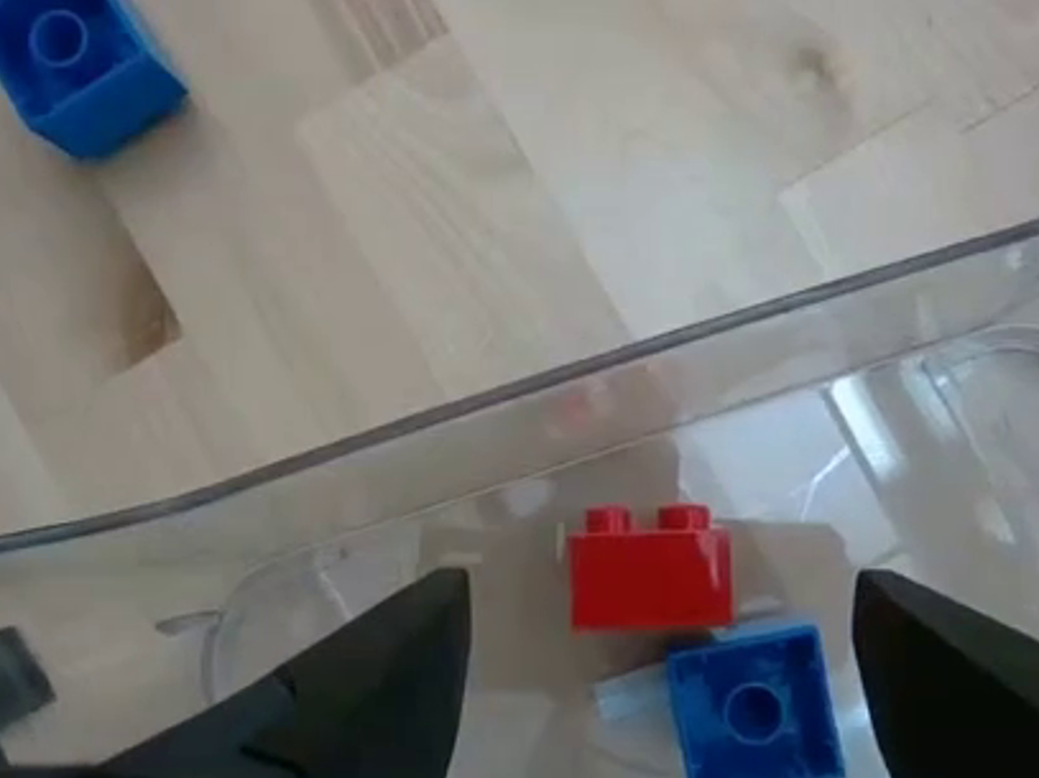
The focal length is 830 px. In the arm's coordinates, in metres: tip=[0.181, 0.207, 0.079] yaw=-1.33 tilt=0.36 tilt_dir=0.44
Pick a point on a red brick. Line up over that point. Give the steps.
Red brick: at (652, 567)
Going straight down, the gripper lands at: (659, 547)
Gap right in the picture: about -0.001 m
Gap up in the picture: about -0.004 m
Picture right, in the arm's axes = (cos(yaw), sin(yaw)) = (cos(-1.33), sin(-1.33)) = (0.238, -0.971)
Picture up, in the arm's axes = (-sin(yaw), cos(yaw)) = (0.971, 0.238)
Move = gap right * picture right + gap up * picture up = -0.001 * (0.238, -0.971) + (-0.004) * (0.971, 0.238) = (-0.004, 0.000) m
Goal = tip + move = (0.181, 0.207) + (-0.004, 0.000) = (0.177, 0.207) m
Distance to move = sqrt((-0.004)^2 + 0.000^2) = 0.004 m
Lined up to begin with (within 0.02 m)? 0.004 < 0.02, so yes
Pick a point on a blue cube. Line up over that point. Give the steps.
Blue cube: at (754, 712)
Going straight down, the gripper lands at: (659, 547)
Gap right in the picture: about 0.020 m
Gap up in the picture: about -0.036 m
Picture right, in the arm's axes = (cos(yaw), sin(yaw)) = (cos(-1.33), sin(-1.33)) = (0.238, -0.971)
Picture up, in the arm's axes = (-sin(yaw), cos(yaw)) = (0.971, 0.238)
Move = gap right * picture right + gap up * picture up = 0.020 * (0.238, -0.971) + (-0.036) * (0.971, 0.238) = (-0.030, -0.028) m
Goal = tip + move = (0.181, 0.207) + (-0.030, -0.028) = (0.151, 0.179) m
Distance to move = sqrt((-0.030)^2 + (-0.028)^2) = 0.041 m
Lined up to begin with (within 0.02 m)? 0.041 >= 0.02, so no
